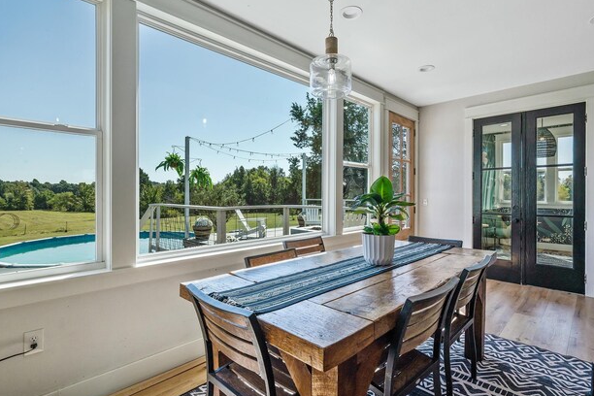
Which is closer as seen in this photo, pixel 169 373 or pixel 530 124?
pixel 169 373

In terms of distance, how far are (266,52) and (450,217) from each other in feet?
11.8

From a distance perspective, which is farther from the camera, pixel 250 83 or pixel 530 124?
pixel 530 124

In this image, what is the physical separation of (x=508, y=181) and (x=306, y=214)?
2850 millimetres

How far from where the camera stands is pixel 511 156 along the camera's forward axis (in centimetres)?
408

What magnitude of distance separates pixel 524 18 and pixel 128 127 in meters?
3.11

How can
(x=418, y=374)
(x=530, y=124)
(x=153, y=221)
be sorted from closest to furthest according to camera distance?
(x=418, y=374)
(x=153, y=221)
(x=530, y=124)

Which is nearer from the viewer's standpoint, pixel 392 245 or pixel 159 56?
pixel 392 245

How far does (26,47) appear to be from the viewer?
1.75 meters

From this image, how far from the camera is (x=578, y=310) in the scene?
313 cm

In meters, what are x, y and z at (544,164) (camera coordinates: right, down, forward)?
(3.12, -0.42, 3.82)

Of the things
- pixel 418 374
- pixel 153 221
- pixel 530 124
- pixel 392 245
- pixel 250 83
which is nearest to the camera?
pixel 418 374

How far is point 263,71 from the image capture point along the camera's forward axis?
2992mm

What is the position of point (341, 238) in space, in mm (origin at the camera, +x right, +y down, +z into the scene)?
(519, 470, 3597)

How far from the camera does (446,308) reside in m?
1.42

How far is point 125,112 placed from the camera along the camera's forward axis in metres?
2.00

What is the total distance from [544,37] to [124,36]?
344 cm

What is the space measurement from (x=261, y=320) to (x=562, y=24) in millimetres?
3308

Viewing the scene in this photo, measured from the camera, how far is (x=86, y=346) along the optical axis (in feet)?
6.00

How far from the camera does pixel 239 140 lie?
9.13ft

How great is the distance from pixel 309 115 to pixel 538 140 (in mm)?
2971

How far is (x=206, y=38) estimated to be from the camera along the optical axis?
247 centimetres

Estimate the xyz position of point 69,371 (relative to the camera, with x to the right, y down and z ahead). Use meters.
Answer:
(-1.28, 0.98, 1.77)
